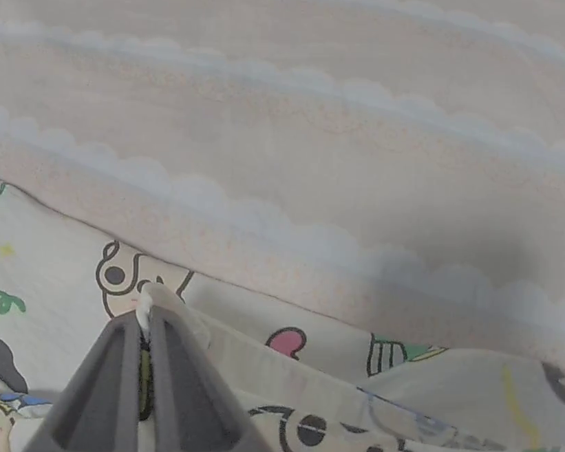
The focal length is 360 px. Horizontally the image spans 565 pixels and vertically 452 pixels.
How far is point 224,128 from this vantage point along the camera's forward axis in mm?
164

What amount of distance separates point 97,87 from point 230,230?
112mm

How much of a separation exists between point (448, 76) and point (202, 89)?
13.1 centimetres

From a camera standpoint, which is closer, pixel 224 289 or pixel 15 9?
pixel 224 289

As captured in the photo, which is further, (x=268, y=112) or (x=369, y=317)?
(x=268, y=112)

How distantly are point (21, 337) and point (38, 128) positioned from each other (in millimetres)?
113

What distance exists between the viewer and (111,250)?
0.143 metres

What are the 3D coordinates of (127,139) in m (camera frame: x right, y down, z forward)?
(-0.074, -0.041, 0.160)

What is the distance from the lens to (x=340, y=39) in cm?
18.8

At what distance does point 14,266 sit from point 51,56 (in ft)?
0.458

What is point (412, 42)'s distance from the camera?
0.190 m

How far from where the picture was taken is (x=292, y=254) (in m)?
0.149

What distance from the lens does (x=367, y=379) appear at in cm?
13.8

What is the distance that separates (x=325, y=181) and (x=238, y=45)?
9.2 cm

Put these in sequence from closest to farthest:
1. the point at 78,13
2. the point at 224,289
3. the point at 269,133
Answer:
the point at 224,289, the point at 269,133, the point at 78,13

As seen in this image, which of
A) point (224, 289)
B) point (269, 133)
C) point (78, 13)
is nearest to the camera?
point (224, 289)

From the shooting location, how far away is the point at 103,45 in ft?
0.583

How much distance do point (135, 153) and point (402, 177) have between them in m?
0.122

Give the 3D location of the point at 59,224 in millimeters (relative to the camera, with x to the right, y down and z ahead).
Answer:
(-100, 4, 144)

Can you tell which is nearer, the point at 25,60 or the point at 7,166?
the point at 7,166

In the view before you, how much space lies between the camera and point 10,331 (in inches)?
5.04

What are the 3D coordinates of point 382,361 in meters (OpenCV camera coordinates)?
(0.039, 0.050, 0.140)

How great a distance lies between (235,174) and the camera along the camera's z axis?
0.157m
